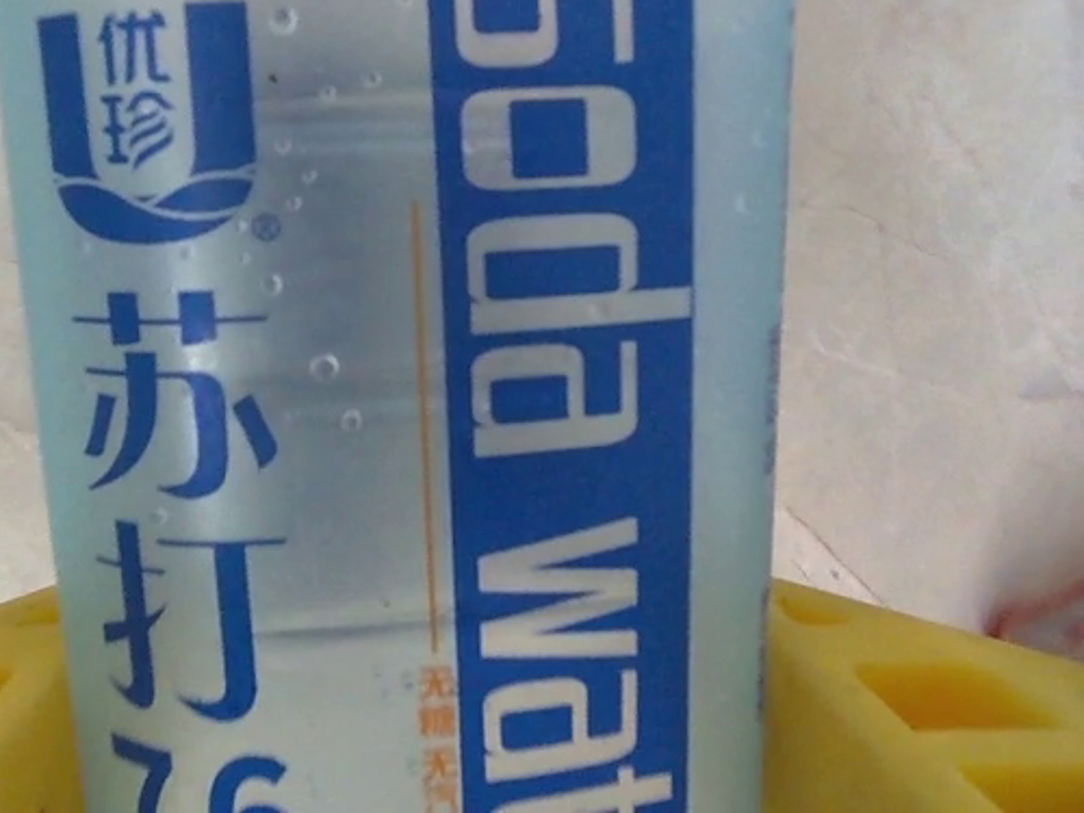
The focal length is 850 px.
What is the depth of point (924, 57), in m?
0.130
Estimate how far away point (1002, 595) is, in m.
0.152
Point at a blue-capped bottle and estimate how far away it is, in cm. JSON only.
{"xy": [397, 70], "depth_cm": 4.7}
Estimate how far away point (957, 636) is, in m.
0.072
